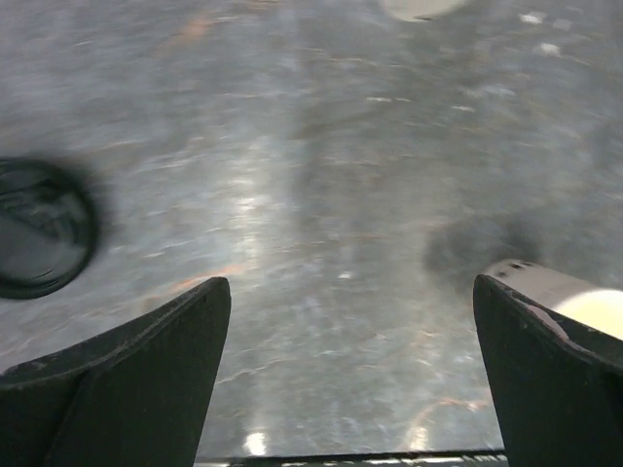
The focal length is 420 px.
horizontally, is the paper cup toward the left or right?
right
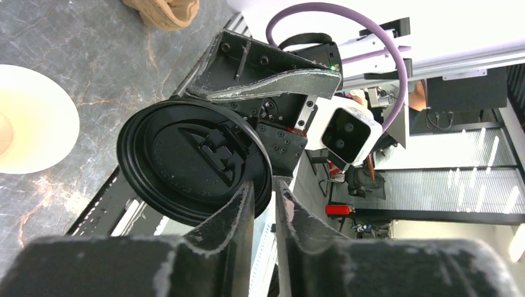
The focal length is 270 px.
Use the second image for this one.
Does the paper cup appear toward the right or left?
left
